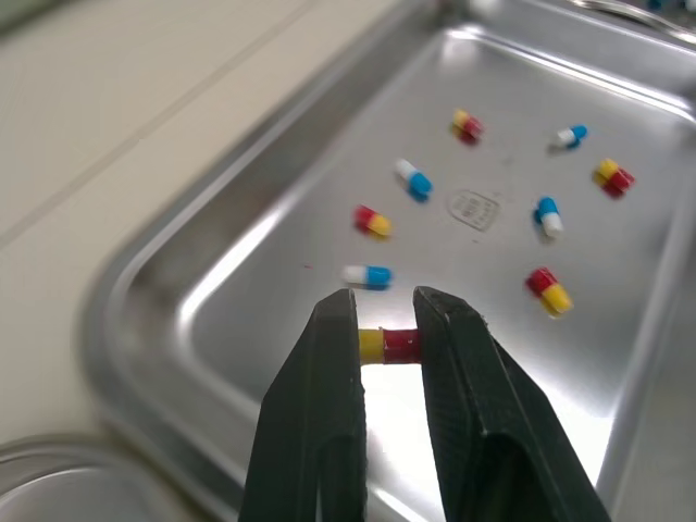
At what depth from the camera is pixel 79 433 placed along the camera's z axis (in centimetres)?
14.7

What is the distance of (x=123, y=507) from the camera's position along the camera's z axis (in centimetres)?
13.3

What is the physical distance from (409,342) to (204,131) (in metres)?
0.18

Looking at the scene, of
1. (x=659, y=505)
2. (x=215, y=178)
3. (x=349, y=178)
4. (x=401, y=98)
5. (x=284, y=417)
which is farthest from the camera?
(x=401, y=98)

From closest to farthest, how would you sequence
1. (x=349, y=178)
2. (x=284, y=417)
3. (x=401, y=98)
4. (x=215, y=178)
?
(x=284, y=417), (x=215, y=178), (x=349, y=178), (x=401, y=98)

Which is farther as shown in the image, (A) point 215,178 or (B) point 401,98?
(B) point 401,98

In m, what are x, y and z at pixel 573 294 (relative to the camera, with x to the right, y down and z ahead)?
(0.093, 0.013, 0.178)

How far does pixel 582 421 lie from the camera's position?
0.495 ft

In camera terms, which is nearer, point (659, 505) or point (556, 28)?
point (659, 505)

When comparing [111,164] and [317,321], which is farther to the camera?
[111,164]

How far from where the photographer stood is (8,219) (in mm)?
195

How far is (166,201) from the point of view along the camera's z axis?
0.20 m

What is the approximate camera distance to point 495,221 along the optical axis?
7.73 inches

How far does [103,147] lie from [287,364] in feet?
0.66

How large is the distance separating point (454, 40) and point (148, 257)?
0.732 ft

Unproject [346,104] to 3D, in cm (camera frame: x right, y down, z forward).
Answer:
(-0.3, -8.1, 21.8)

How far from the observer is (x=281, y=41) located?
0.870 feet

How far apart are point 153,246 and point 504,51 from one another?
0.23 meters

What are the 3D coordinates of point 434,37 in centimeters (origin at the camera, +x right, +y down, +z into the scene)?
(5.1, -13.9, 26.0)

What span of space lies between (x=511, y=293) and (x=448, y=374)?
11.7cm

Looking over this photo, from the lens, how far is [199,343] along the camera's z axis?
16.2 cm

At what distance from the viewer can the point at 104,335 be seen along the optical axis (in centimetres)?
14.0

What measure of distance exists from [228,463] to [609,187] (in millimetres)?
206
